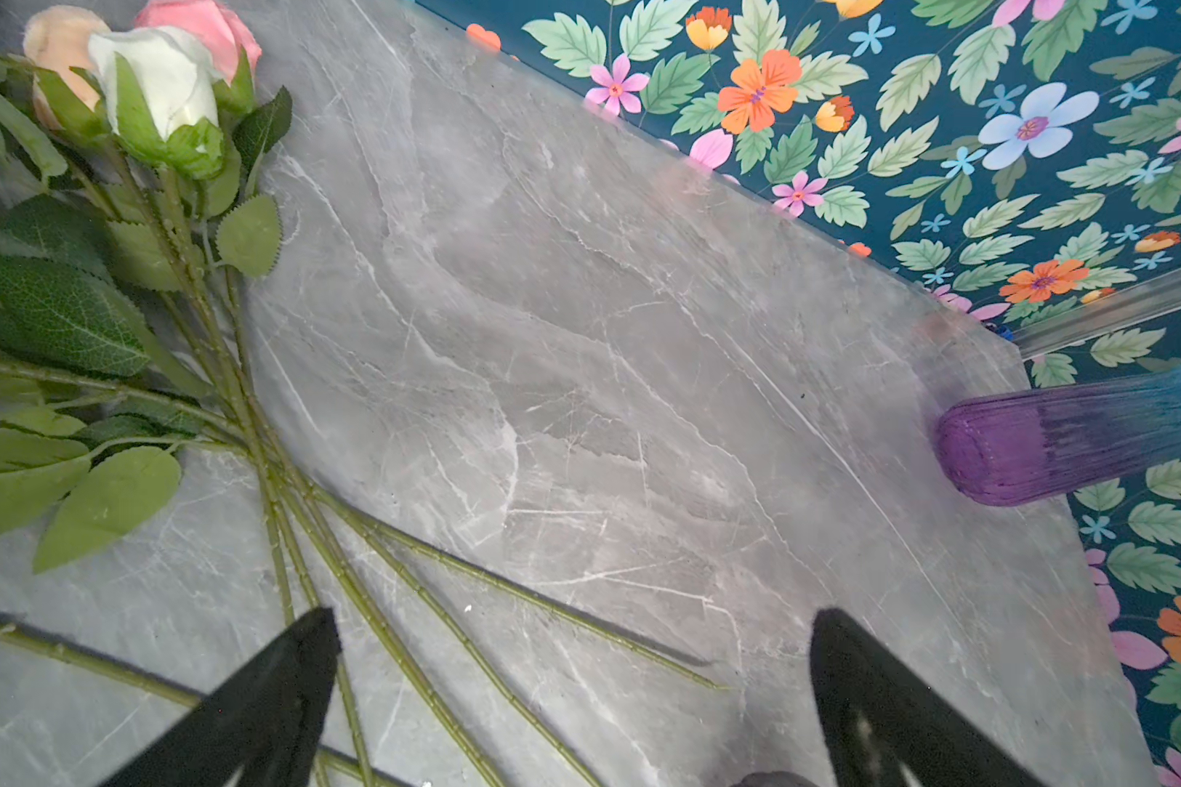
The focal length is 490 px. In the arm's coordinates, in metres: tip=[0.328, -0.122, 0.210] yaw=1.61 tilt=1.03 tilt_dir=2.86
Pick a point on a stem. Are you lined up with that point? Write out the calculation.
Stem: at (123, 671)
Where the gripper would land if lowered vertically: (408, 635)
Error right in the image: about -0.113 m
Error up in the image: about -0.012 m
Image right, in the arm's axes = (cos(yaw), sin(yaw)) = (cos(1.61), sin(1.61)) = (-0.039, 0.999)
Image up, in the arm's axes = (-sin(yaw), cos(yaw)) = (-0.999, -0.039)
Move = error right * image right + error up * image up = -0.113 * (-0.039, 0.999) + (-0.012) * (-0.999, -0.039) = (0.016, -0.112) m
Target = tip + move = (0.328, -0.122) + (0.016, -0.112) = (0.344, -0.234) m
Length of the move = sqrt(0.016^2 + (-0.112)^2) = 0.113 m
Lined up (within 0.02 m)? 0.113 >= 0.02, so no
